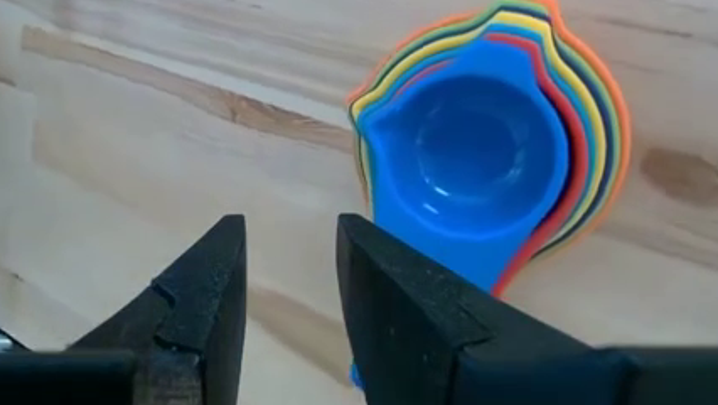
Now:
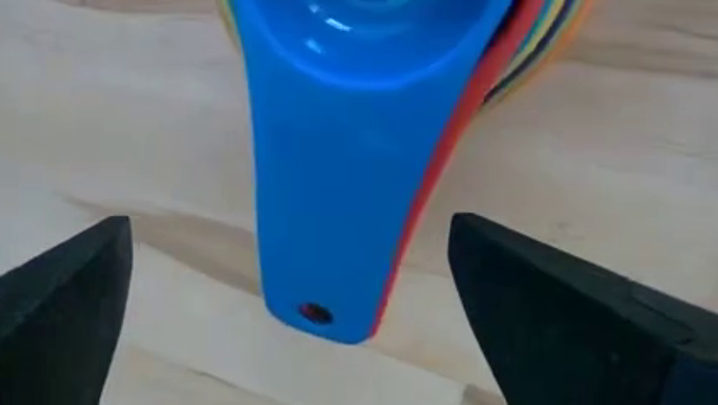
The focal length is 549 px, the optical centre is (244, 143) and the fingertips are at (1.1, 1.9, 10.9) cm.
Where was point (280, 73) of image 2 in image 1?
[399, 216]
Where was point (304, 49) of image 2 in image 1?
[418, 205]
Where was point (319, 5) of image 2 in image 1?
[430, 179]
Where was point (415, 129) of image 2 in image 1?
[484, 270]
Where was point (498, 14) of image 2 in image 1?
[545, 208]
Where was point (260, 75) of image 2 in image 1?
[385, 215]
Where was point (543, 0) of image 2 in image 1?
[576, 202]
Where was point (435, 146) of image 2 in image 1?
[497, 283]
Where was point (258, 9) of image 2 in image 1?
[391, 175]
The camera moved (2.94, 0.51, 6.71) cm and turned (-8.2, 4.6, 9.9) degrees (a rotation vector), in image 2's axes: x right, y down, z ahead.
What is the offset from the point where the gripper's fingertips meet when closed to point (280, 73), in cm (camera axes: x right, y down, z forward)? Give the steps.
Match in image 1: (399, 216)
Lens distortion: small
With the camera's turn undone = (399, 216) rotated by (8.2, -4.6, -9.9) degrees = (355, 113)
Disparity in x = 355 - 280 = 75 px
Pixels from centre = 355 - 244 = 111 px
Depth = (focal length * move right - pixels from centre * move ahead) / disparity = (549 * 2.94 - 111 * 6.71) / 75 = (1614.06 - 744.81) / 75 = 869.25 / 75 = 11.6 cm
Right of the camera = (x - centre x) * depth / focal length = (280 - 244) * 11.6 / 549 = 0.8 cm
Down from the camera = (y - centre y) * depth / focal length = (73 - 143) * 11.6 / 549 = -1.5 cm
From the fingertips = (right, down, depth) - fingertips = (0.8, -1.5, 11.6) - (1.1, 1.9, 10.9) = (-0.3, -3.4, 0.7) cm
Is that point where the fingertips would close? no
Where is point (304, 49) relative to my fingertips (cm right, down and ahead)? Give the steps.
Match in image 1: (418, 205)
Lens distortion: small
With the camera's turn undone = (418, 205) rotated by (8.2, -4.6, -9.9) degrees = (372, 100)
Disparity in x = 372 - 304 = 68 px
Pixels from centre = 372 - 244 = 128 px
Depth = (focal length * move right - pixels from centre * move ahead) / disparity = (549 * 2.94 - 128 * 6.71) / 68 = (1614.06 - 858.88) / 68 = 755.18 / 68 = 11.1 cm
Right of the camera = (x - centre x) * depth / focal length = (304 - 244) * 11.1 / 549 = 1.2 cm
Down from the camera = (y - centre y) * depth / focal length = (49 - 143) * 11.1 / 549 = -1.9 cm
From the fingertips = (right, down, depth) - fingertips = (1.2, -1.9, 11.1) - (1.1, 1.9, 10.9) = (0.1, -3.8, 0.2) cm
Is that point where the fingertips would close? no
